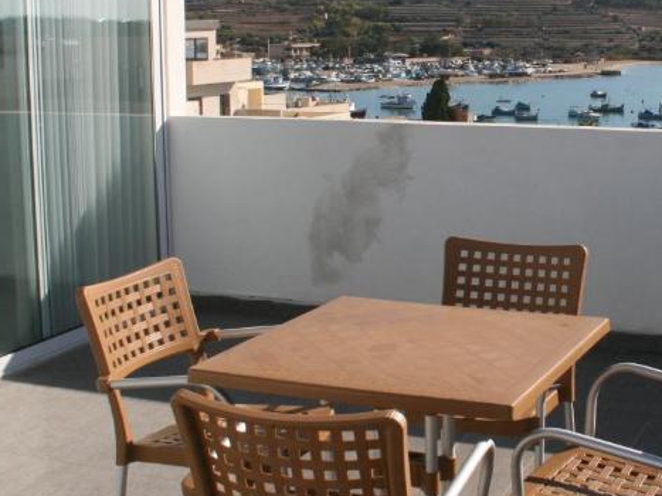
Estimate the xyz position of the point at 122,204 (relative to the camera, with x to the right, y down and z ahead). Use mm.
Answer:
(-1089, -235, 6244)

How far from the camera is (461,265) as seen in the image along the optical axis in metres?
3.82

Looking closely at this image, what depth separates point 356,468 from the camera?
211 cm

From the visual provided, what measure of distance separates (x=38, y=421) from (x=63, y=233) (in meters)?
1.25

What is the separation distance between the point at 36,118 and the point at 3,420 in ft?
4.77

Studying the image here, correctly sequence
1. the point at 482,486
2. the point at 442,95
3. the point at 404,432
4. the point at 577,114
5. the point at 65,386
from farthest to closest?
the point at 577,114 → the point at 442,95 → the point at 65,386 → the point at 482,486 → the point at 404,432

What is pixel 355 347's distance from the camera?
115 inches

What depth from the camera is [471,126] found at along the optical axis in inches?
233

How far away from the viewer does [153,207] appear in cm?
653

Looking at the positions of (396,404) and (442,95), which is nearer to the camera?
(396,404)

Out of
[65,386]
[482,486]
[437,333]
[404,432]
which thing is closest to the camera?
[404,432]

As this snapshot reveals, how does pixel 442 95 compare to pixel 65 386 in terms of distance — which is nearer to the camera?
pixel 65 386

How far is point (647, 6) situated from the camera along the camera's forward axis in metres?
22.5

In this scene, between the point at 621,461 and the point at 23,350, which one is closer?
the point at 621,461

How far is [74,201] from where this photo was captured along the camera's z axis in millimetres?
5863

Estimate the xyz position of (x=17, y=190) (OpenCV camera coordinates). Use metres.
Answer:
(-1.43, -0.27, 5.49)

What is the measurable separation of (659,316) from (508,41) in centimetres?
1694

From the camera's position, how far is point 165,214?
6.61m

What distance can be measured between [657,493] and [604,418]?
2023mm

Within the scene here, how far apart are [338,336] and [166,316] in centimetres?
65

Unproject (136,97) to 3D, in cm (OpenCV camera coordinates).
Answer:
(-103, -81, 627)

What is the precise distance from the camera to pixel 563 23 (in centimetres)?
2188

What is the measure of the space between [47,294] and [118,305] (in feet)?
8.53
